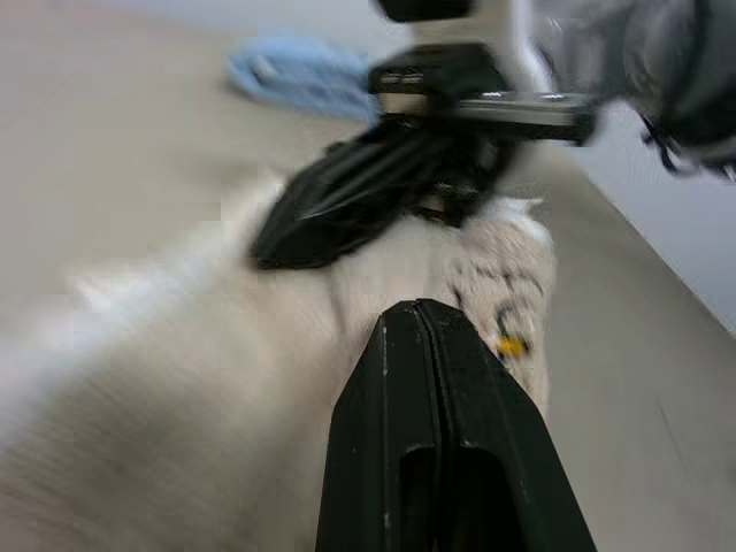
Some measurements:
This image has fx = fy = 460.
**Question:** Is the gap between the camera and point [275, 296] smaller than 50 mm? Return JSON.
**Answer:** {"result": false}

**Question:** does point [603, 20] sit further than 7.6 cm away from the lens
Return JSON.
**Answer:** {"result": true}

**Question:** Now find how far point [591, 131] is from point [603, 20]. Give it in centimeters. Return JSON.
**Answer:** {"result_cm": 9.9}

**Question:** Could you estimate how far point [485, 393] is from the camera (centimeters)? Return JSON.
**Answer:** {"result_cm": 6.5}

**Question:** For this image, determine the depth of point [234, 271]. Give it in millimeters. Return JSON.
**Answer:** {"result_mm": 118}

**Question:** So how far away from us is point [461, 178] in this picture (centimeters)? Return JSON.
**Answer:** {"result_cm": 16.2}

